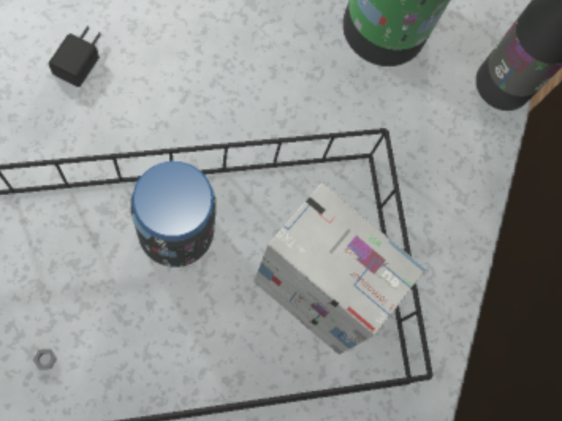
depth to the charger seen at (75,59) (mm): 774
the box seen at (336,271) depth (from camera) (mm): 609
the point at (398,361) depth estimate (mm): 760
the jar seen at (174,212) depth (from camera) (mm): 658
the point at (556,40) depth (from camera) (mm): 688
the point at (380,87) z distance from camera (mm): 825
